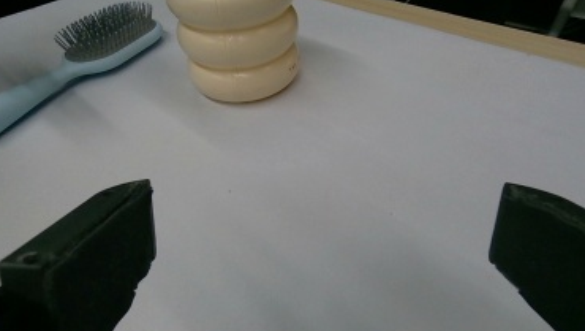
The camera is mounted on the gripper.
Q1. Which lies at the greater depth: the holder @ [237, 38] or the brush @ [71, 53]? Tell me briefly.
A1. Looks like the brush.

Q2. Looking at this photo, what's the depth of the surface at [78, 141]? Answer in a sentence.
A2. The depth is 0.283 metres.

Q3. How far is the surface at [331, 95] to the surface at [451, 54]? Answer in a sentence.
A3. My estimate is 0.134 metres.

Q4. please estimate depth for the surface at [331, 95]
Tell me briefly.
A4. Maybe 0.301 metres.

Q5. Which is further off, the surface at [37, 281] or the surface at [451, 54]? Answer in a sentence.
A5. The surface at [451, 54] is the more distant one.

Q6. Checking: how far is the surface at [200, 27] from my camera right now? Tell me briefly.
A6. About 0.253 metres from the camera.

